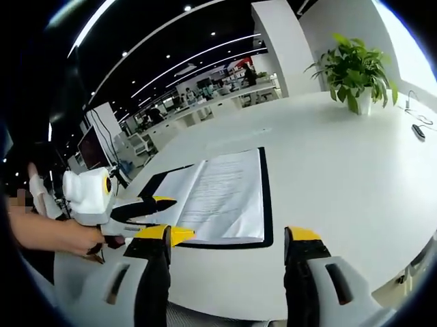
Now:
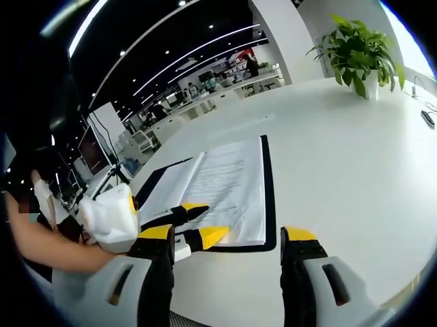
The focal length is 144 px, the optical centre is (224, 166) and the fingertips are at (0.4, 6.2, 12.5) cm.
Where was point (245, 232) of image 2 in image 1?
[244, 231]
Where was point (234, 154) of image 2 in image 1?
[234, 164]
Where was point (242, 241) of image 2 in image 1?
[241, 239]
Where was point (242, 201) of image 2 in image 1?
[241, 204]
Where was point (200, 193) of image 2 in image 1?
[202, 197]
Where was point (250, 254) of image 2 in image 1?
[250, 250]
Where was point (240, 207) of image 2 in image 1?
[239, 209]
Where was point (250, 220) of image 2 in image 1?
[249, 220]
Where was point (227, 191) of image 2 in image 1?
[228, 197]
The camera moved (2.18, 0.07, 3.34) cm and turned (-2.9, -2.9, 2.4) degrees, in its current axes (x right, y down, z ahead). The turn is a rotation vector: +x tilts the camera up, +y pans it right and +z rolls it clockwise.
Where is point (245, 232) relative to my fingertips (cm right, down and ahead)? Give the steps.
Match in image 1: (244, 231)
Lens distortion: small
Without the rotation = (244, 231) rotated by (2.9, 2.9, -2.4) degrees = (254, 222)
Parallax in y = 222 - 232 = -10 px
Pixels from centre = 222 - 166 = 56 px
Depth = (focal length * move down - pixels from centre * move ahead) / parallax = (144 * 0.07 - 56 * 3.34) / (-10) = (10.08 - 187.04) / (-10) = -176.96 / (-10) = 17.7 cm
Right of the camera ≈ 2.8 cm
Down from the camera ≈ 8.7 cm
From the fingertips = (right, down, depth) - fingertips = (2.8, 8.7, 17.7) - (0.4, 6.2, 12.5) = (2.4, 2.5, 5.2) cm
Between the fingers? no
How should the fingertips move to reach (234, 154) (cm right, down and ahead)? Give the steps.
Match in image 1: (234, 164)
Lens distortion: small
Without the rotation = (234, 164) rotated by (2.9, 2.9, -2.4) degrees = (241, 156)
Parallax in x = 241 - 234 = 7 px, too small to triangulate
Depth ≈ 37.4 cm
Right of the camera = (x - centre x) * depth / focal length = (234 - 224) * 37.4 / 144 = 2.6 cm
Down from the camera = (y - centre y) * depth / focal length = (154 - 166) * 37.4 / 144 = -3.1 cm
From the fingertips = (right, down, depth) - fingertips = (2.6, -3.1, 37.4) - (0.4, 6.2, 12.5) = (2.2, -9.3, 24.9) cm
Between the fingers? no
